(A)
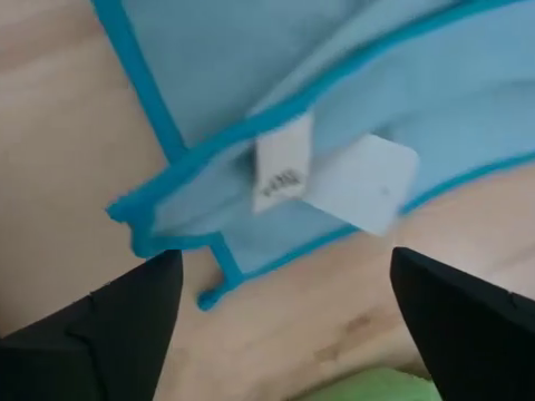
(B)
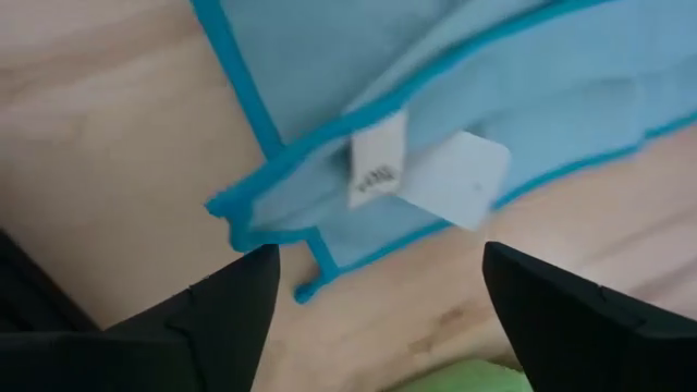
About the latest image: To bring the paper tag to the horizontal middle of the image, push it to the left.
